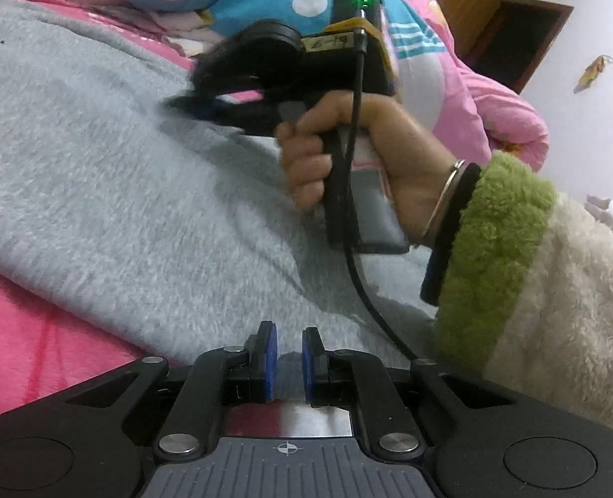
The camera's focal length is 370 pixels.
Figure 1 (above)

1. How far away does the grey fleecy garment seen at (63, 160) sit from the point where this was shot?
I'd say 5.9 inches.
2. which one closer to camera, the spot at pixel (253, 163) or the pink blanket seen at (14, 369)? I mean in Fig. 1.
The pink blanket seen at (14, 369) is closest.
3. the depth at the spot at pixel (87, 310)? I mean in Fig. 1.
Estimated at 4.3 inches.
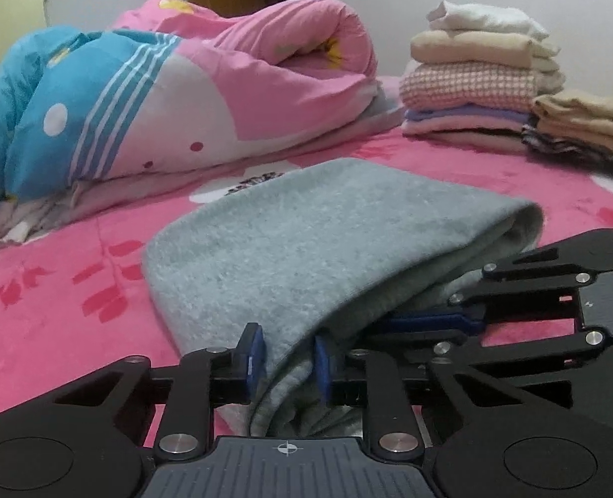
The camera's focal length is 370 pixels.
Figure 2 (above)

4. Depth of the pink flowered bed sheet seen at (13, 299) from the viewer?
About 14.2 inches from the camera.
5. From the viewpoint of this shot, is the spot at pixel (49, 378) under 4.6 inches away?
No
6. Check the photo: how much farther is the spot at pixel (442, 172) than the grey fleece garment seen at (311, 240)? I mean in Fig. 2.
About 10.3 inches.
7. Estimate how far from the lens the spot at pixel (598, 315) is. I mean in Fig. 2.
Around 4.3 inches.
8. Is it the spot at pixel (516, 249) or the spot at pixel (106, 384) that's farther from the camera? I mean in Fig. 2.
The spot at pixel (516, 249) is deeper.
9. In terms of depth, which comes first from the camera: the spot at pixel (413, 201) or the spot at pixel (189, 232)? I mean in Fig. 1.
The spot at pixel (189, 232) is the nearer one.
